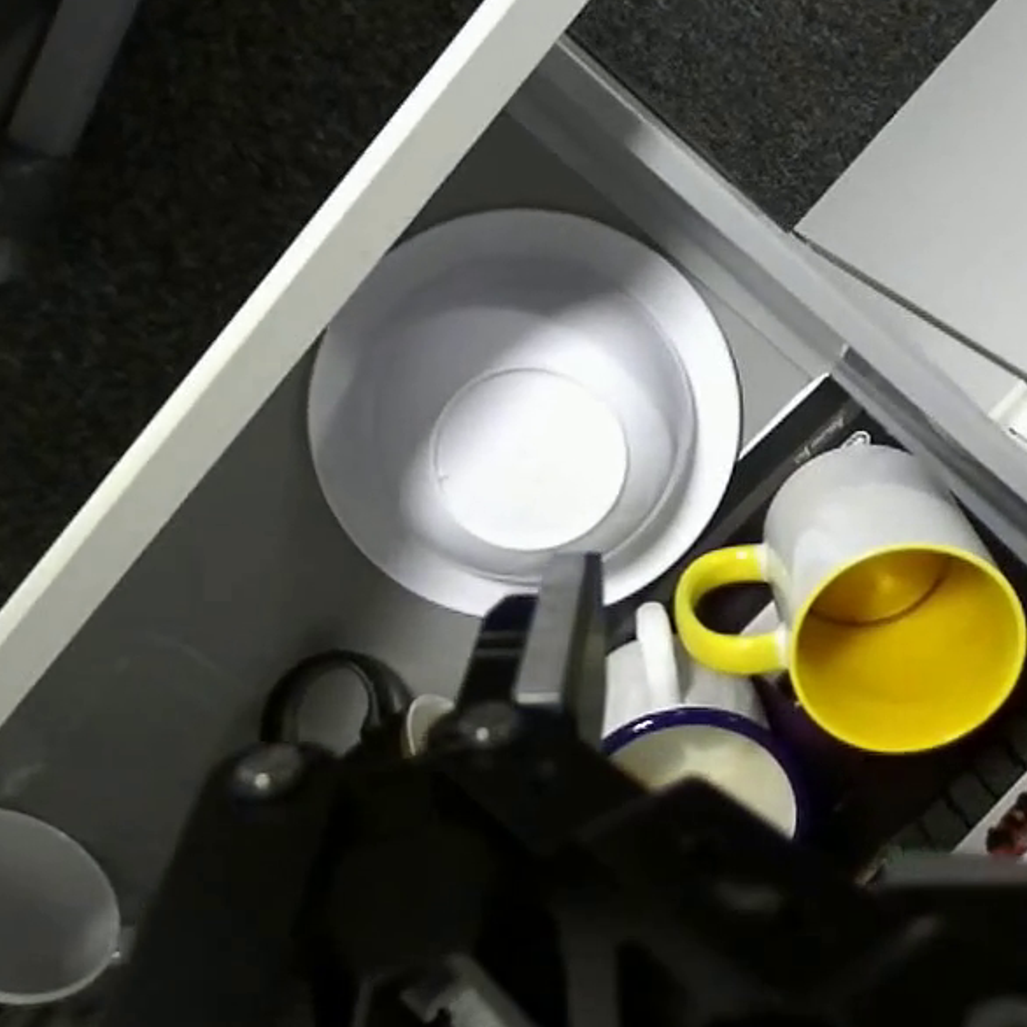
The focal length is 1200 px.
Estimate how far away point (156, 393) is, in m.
1.151
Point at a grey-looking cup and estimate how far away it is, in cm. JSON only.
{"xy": [2, 903], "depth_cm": 47.1}
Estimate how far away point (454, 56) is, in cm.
30.3
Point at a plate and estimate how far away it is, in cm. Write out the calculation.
Pixel: (535, 449)
Opposite edges: (310, 428), (739, 390)
Apparent size = √((739 − 310)² + (428 − 390)²) = 431 px
True size ≈ 16.6 cm
Distance from the camera = focal length × true size / apparent size = 1200 × 16.6 / 431 = 46.2 cm
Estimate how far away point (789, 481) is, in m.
0.487
